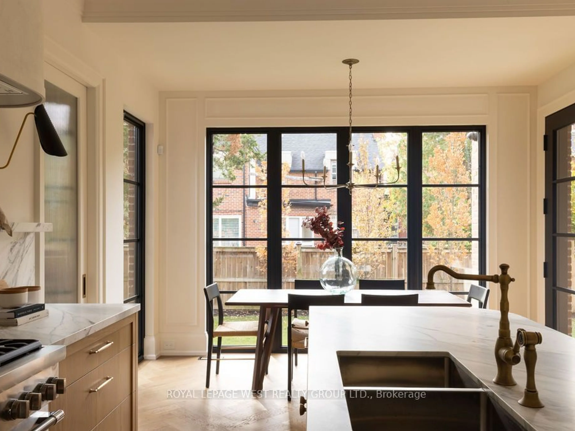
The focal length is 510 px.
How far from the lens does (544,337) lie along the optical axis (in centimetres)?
175

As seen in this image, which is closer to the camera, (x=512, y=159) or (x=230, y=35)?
(x=230, y=35)

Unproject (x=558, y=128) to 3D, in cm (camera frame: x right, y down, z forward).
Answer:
(232, -75, 436)

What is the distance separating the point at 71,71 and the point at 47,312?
1645 millimetres

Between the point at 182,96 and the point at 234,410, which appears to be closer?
the point at 234,410

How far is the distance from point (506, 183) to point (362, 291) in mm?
1848

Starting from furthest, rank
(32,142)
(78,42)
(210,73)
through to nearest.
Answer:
1. (210,73)
2. (78,42)
3. (32,142)

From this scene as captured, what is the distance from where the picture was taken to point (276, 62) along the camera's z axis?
409cm

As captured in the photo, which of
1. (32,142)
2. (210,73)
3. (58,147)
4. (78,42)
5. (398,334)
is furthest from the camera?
(210,73)

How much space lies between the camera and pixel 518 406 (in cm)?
105

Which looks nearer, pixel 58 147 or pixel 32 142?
pixel 58 147

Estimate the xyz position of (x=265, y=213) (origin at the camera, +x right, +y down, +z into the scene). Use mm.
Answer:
(-221, -15, 5074)

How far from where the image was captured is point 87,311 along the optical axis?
2.17m

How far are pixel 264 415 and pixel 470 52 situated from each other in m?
2.99

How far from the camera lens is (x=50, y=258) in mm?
2969

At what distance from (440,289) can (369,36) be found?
261 centimetres

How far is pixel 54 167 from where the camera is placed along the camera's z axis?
9.91 ft

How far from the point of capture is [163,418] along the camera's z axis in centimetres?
332

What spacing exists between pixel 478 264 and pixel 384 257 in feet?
2.97

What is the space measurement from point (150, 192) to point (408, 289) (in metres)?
2.62

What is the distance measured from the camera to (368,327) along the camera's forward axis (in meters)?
1.87

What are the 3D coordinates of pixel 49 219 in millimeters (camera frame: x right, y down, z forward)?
(-1355, 22, 2938)

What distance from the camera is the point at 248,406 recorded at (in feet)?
11.6
